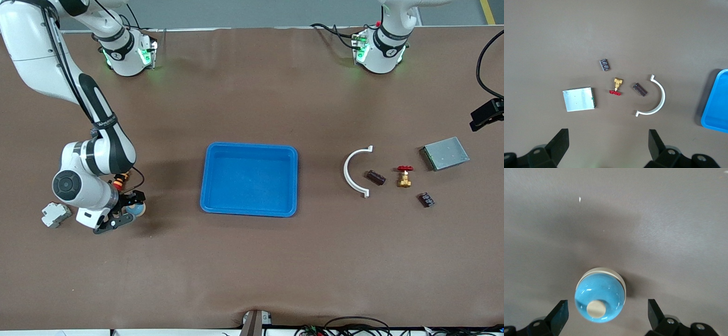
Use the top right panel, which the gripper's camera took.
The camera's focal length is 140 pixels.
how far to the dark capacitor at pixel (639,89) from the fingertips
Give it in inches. 17.2
